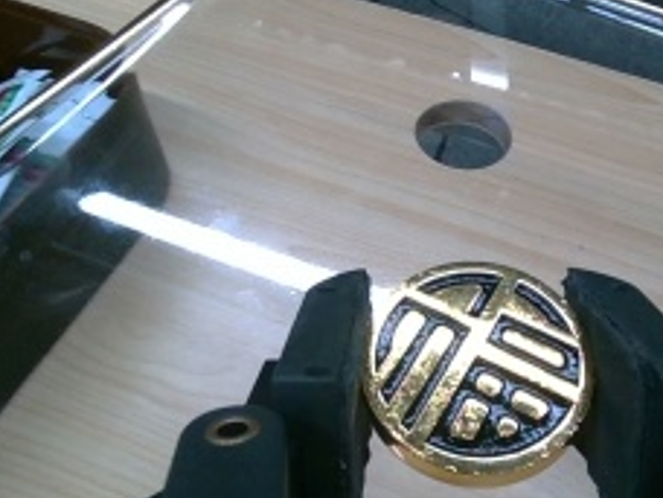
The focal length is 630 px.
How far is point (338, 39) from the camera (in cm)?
36.6
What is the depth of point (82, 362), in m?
0.246
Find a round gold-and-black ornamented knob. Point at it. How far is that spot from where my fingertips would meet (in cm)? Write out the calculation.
Where the fingertips would meet: at (461, 310), depth ≈ 11.2 cm
Round gold-and-black ornamented knob: at (478, 368), depth ≈ 8.8 cm
Ahead = object depth - fingertip depth = 8.8 - 11.2 = -2.4 cm
Right of the fingertips ≈ 0.0 cm
Down from the fingertips ≈ 0.7 cm
Distance = sqrt(ahead^2 + right^2 + down^2) = sqrt((-2.4)^2 + 0.0^2 + 0.7^2) = 2.5 cm
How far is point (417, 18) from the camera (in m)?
0.382
